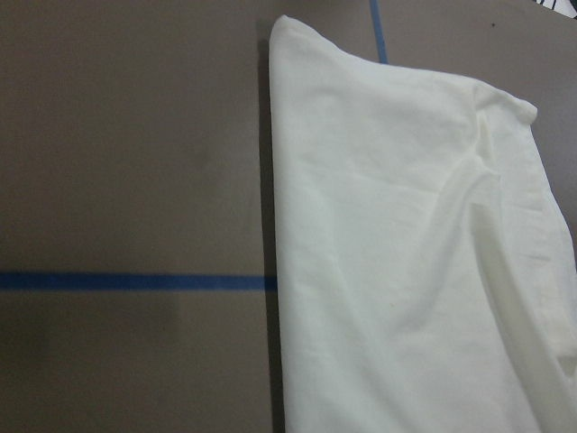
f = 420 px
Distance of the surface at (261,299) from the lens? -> 26.9 centimeters.
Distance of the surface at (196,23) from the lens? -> 32.4 centimeters.
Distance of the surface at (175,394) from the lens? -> 23.0 centimeters.
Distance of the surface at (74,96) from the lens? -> 26.4 centimeters.
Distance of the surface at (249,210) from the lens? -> 28.7 centimeters.
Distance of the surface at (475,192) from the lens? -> 39.3 centimeters.
